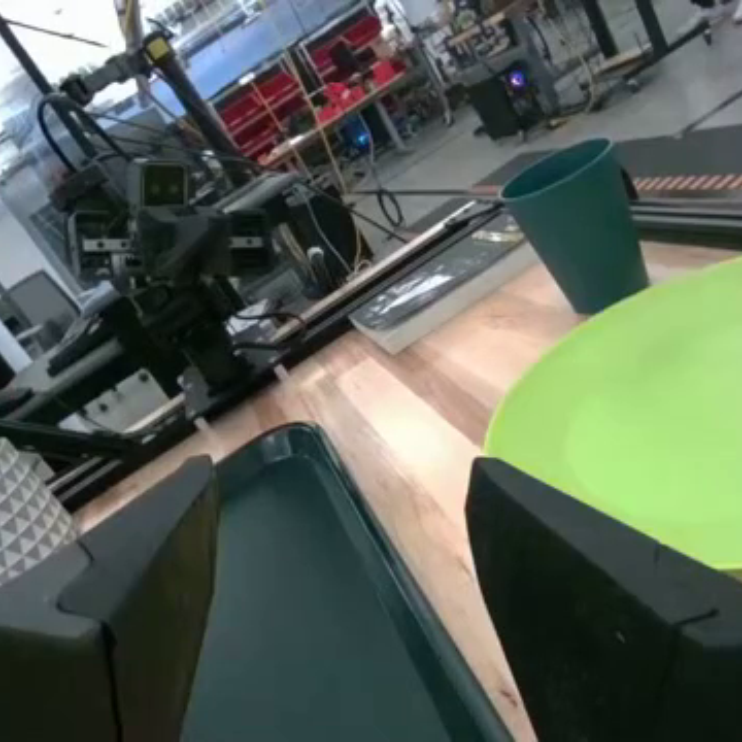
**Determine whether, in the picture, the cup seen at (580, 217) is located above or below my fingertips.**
above

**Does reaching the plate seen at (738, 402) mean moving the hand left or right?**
right

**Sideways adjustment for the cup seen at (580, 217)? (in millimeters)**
right: 198 mm

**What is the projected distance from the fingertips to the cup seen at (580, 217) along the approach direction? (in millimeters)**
about 372 mm

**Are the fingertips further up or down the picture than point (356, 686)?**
up

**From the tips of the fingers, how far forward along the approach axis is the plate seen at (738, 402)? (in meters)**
about 0.212 m

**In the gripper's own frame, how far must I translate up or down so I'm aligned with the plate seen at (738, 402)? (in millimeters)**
down: 75 mm

